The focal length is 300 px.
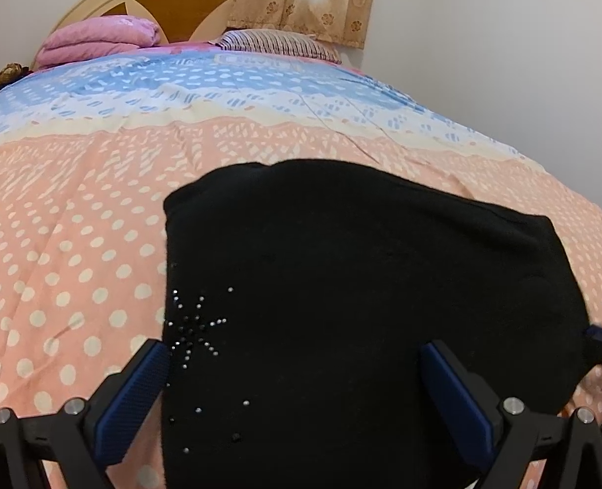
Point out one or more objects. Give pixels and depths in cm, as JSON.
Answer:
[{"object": "black pants", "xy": [351, 313], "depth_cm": 11.2}, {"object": "striped pillow", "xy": [277, 43], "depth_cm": 125.8}, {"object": "folded pink blanket", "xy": [100, 38], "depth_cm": 86.7}, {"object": "bed cover", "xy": [55, 240], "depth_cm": 15.5}]

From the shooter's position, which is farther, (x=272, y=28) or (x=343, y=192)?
(x=272, y=28)

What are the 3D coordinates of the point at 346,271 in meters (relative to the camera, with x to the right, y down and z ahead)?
(0.018, 0.011, 0.119)

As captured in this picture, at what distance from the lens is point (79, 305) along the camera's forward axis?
0.123 metres

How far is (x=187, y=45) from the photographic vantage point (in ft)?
3.964

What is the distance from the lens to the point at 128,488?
0.070 metres

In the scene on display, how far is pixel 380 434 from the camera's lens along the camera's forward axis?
8.8 cm

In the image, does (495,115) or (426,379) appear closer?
(426,379)

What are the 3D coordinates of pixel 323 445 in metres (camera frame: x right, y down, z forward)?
(0.008, 0.066, 0.084)

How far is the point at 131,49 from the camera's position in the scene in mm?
955

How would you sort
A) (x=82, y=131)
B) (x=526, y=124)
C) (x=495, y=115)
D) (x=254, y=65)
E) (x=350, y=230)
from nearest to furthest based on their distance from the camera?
(x=350, y=230) < (x=82, y=131) < (x=254, y=65) < (x=526, y=124) < (x=495, y=115)

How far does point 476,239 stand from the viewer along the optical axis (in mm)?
149

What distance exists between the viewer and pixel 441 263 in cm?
13.3

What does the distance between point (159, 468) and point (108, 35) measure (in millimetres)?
1512

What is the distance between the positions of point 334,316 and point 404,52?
7.469ft

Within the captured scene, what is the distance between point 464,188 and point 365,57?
1.912 metres

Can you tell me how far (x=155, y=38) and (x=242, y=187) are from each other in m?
1.514

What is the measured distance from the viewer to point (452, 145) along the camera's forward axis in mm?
489
